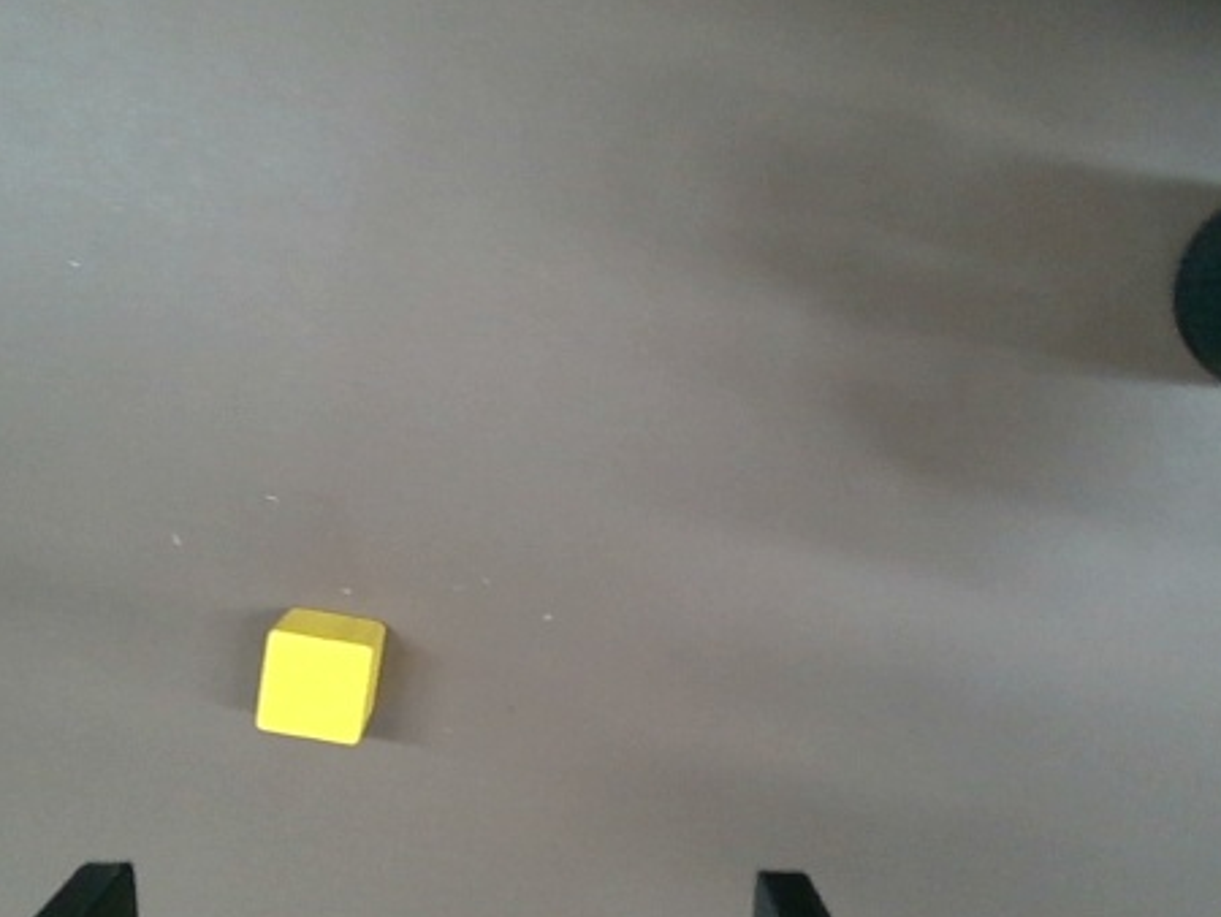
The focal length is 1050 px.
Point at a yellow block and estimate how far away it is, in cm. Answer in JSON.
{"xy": [321, 657], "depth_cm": 49.2}
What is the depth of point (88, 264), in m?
0.51
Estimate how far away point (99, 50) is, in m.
0.50
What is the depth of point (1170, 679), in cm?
54.1
